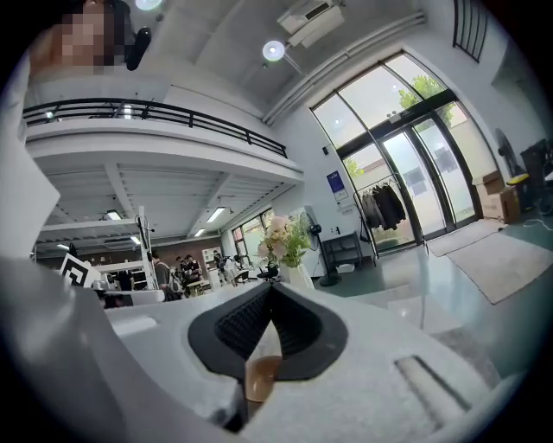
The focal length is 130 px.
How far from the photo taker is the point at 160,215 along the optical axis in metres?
3.21

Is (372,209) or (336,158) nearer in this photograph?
(372,209)

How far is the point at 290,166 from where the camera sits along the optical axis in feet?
10.18

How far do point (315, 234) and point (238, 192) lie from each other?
7.869 feet

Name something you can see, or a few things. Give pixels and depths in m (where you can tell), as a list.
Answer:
- flowers (285, 234): 0.353 m
- bowl (259, 376)

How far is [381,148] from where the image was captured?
2285 mm

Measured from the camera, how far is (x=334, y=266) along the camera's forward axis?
2.70m

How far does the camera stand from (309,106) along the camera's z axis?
329.9 centimetres

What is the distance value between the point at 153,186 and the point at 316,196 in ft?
12.30

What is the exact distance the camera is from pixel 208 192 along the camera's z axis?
3.10 m

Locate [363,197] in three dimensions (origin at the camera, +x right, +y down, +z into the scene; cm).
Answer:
(193.5, -45.7, 245.6)

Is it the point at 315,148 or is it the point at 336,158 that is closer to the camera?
the point at 336,158

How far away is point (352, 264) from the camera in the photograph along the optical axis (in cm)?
246.3

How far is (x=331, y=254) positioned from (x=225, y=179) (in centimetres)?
292.7

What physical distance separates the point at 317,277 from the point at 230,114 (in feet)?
15.54

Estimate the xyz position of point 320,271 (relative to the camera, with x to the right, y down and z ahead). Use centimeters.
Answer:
(106.4, 117.0, 273.2)

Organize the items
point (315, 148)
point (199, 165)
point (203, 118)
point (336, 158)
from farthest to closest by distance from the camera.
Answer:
point (315, 148)
point (336, 158)
point (203, 118)
point (199, 165)

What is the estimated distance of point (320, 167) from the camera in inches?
124.30
